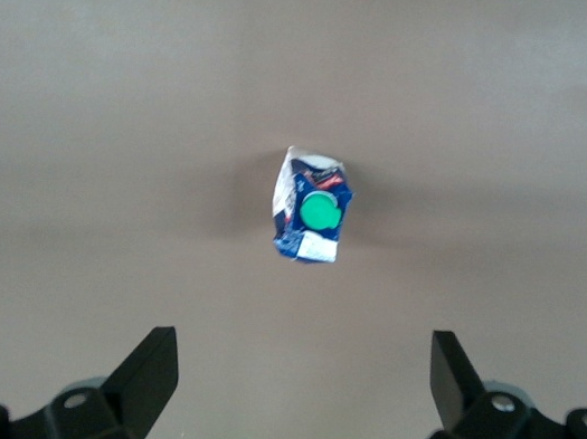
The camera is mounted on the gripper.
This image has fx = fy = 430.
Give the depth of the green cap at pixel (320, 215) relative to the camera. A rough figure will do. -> 0.40 m
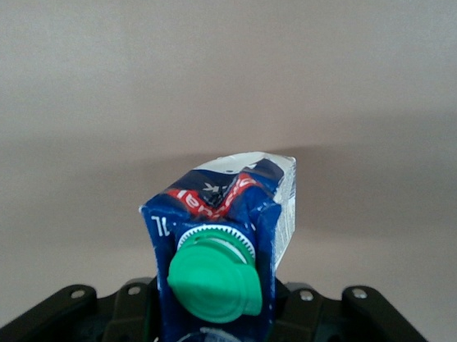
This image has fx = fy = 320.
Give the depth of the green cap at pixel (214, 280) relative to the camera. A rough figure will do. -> 0.11 m
